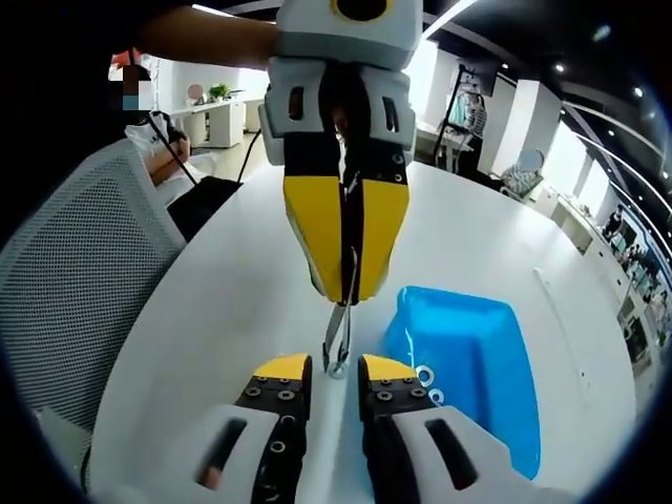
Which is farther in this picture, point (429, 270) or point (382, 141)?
point (429, 270)

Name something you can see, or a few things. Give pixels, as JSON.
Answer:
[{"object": "tweezers", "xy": [337, 336]}]

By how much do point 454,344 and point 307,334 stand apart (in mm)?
139

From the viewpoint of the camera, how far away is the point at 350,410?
13.3cm

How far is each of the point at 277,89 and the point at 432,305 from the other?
7.02 inches

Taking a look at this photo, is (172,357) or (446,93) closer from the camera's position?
(172,357)

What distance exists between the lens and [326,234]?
0.076m

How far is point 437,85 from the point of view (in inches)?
105.43

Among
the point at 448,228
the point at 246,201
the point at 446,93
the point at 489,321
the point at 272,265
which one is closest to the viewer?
the point at 489,321

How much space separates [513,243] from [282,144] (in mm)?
498

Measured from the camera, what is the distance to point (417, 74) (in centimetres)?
264.2

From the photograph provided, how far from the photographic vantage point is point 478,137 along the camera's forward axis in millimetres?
1488

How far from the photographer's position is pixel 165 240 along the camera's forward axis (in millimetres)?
203

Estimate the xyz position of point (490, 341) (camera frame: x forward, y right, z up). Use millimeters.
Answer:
(167, 150, -83)

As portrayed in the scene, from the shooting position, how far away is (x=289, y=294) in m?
0.203

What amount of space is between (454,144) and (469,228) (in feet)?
6.134

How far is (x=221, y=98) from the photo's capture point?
2.450 m

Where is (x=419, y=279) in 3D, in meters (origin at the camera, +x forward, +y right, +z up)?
(0.245, 0.095, -0.027)
